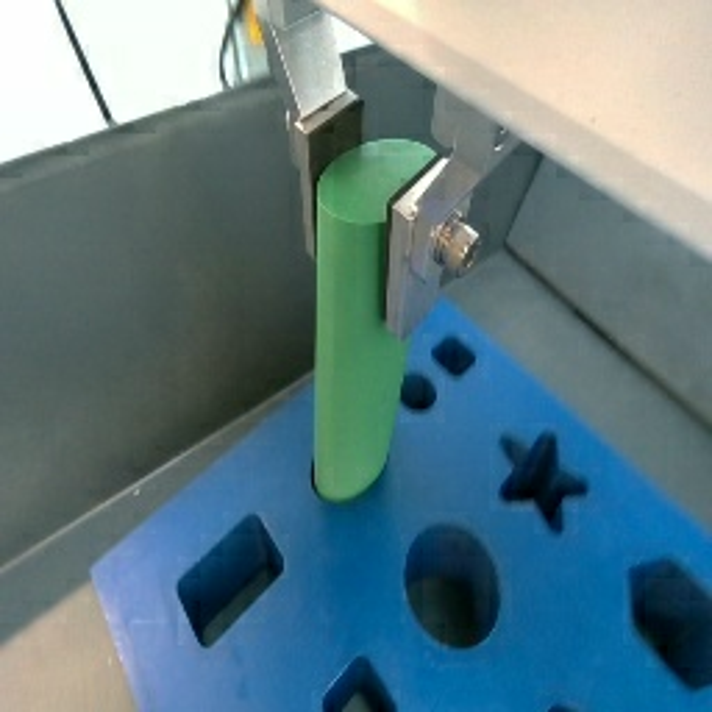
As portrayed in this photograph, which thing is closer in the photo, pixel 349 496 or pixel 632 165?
pixel 632 165

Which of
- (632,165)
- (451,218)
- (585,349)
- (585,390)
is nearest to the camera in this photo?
(632,165)

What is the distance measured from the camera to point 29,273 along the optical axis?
0.210 metres

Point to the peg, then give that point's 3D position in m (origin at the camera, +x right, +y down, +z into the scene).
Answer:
(357,324), at (0.003, -0.008, 0.144)

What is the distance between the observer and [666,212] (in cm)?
6.4

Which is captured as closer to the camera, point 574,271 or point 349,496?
point 349,496

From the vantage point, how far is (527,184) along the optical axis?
39.3 cm

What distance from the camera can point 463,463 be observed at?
0.741 ft

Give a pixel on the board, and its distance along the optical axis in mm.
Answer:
[265, 657], 177 mm

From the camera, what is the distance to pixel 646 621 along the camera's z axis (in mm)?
224

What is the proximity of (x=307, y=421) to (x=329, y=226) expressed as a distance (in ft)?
0.418

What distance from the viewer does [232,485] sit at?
21.8cm

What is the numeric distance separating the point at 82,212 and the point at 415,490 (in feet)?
0.642

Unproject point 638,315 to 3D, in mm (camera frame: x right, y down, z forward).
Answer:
(221, -23, 327)

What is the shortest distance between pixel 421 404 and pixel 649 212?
0.668 ft

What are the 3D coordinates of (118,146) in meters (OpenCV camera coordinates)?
(-0.113, -0.078, 0.212)

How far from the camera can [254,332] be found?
0.291 meters

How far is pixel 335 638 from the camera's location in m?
0.181

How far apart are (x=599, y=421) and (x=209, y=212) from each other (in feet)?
0.914
